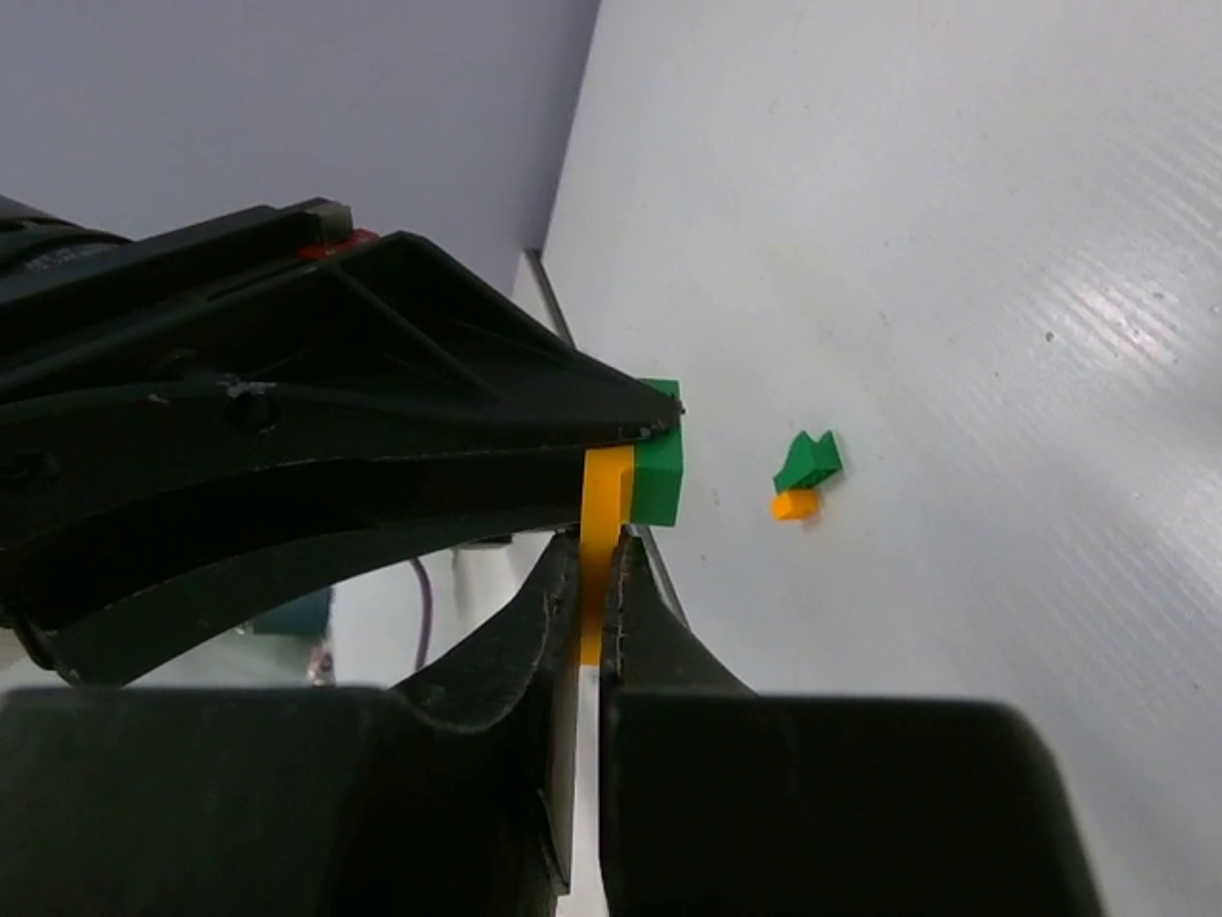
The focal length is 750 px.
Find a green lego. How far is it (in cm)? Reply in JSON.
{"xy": [812, 459], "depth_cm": 33.3}
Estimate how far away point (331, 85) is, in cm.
62.2
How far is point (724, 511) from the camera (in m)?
0.432
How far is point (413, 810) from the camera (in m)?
0.040
